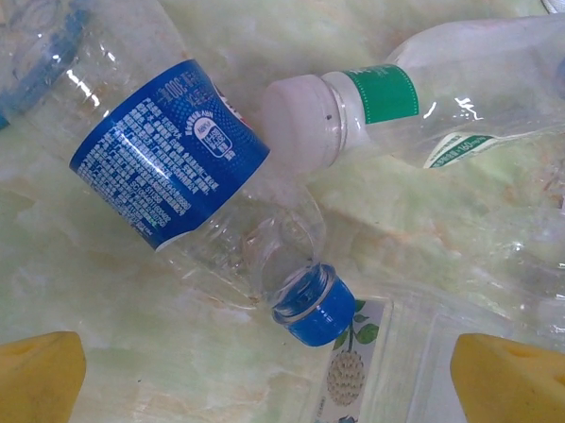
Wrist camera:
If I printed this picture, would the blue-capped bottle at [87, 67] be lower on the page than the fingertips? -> no
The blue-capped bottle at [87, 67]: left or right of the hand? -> left
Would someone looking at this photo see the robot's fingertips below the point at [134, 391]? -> no
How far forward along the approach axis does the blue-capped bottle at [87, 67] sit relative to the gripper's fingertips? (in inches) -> 1.9 inches
